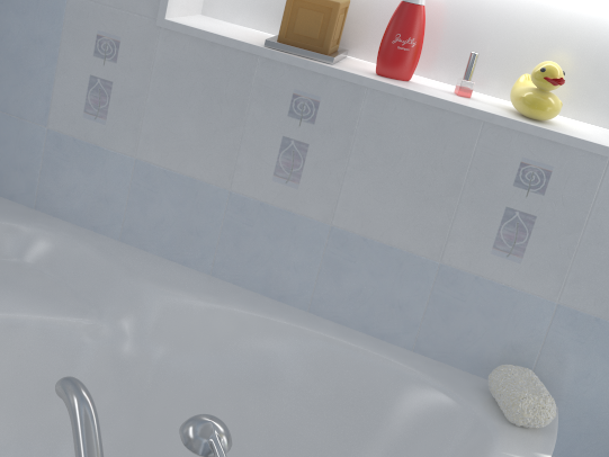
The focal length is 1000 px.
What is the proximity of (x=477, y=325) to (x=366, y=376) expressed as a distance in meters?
0.26

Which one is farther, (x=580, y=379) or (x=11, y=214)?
(x=11, y=214)

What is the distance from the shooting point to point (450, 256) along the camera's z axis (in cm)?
218

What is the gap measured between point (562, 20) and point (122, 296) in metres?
1.13

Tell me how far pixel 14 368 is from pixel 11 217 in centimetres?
44

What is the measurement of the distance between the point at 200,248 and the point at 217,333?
0.80 ft

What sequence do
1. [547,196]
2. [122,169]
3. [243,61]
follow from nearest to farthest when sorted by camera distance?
[547,196], [243,61], [122,169]

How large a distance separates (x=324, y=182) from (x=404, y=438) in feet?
1.90

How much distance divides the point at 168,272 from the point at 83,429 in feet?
3.37

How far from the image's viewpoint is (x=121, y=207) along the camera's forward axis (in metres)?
2.42

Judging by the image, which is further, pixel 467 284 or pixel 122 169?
pixel 122 169

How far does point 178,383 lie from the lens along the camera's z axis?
2.19 metres

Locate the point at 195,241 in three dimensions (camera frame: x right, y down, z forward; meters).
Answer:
(-0.26, 0.03, 2.37)

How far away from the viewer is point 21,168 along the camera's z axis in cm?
248

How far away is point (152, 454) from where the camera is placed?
2189 millimetres

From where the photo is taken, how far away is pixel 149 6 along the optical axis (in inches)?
89.1

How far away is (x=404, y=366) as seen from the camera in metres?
2.20

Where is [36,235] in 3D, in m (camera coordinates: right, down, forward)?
(-0.66, 0.02, 2.40)

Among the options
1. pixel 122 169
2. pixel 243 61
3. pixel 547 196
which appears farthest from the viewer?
pixel 122 169

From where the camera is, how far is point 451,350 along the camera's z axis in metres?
2.23

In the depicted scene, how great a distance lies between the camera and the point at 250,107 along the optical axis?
7.36 ft

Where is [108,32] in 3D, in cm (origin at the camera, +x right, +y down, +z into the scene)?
(-46, -46, 231)
